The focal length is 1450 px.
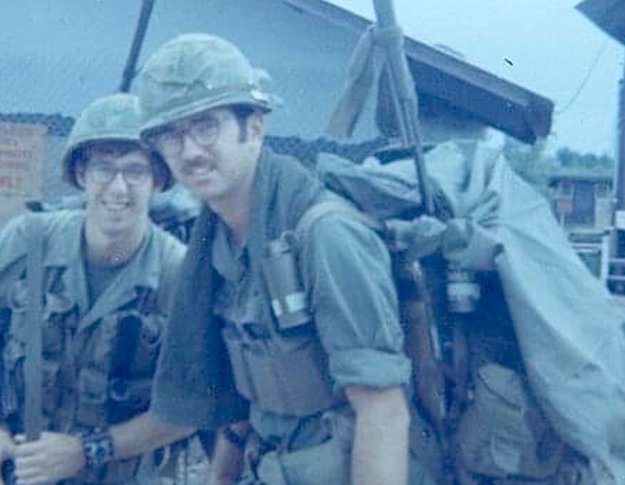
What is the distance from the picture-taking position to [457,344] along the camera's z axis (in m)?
2.91

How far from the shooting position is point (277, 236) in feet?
9.27

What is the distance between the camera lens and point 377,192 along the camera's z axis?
2810 mm

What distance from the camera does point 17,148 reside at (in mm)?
10086

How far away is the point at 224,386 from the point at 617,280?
1676cm

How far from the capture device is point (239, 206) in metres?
2.91

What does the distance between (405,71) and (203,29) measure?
6.91 m

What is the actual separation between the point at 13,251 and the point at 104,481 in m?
0.63

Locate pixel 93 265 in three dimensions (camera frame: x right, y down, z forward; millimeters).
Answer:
(-556, 58, 3702)

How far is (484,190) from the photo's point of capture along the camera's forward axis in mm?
3064

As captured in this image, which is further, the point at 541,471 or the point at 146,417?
the point at 146,417

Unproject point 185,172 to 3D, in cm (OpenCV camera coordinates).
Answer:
(-25, -14, 288)

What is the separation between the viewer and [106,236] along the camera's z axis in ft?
11.9

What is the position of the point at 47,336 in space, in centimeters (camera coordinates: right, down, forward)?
(-66, 23, 364)

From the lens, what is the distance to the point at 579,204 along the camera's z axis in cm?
3475

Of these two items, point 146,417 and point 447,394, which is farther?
point 146,417

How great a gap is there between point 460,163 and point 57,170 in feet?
23.3

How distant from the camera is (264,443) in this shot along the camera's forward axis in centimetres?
301

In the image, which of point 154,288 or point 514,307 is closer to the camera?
point 514,307

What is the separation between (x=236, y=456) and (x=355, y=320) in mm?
837

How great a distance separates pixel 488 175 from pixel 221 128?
644 millimetres
